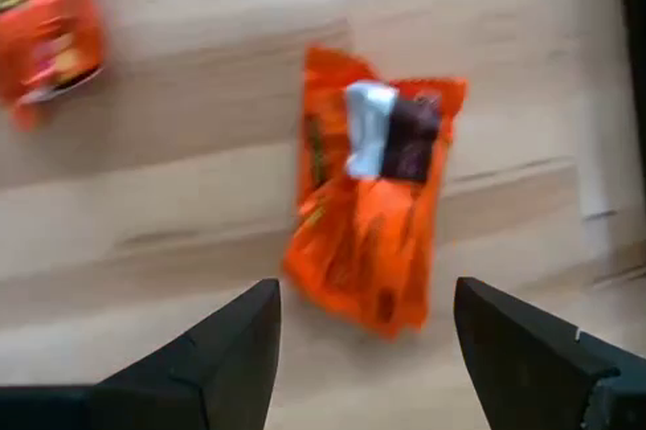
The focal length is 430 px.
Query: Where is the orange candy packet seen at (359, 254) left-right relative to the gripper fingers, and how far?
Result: 0.3 cm to the left.
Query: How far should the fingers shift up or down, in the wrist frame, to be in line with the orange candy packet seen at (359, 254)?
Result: 0.1 cm up.
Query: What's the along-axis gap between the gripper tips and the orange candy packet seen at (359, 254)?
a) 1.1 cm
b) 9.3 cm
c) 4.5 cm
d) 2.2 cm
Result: d
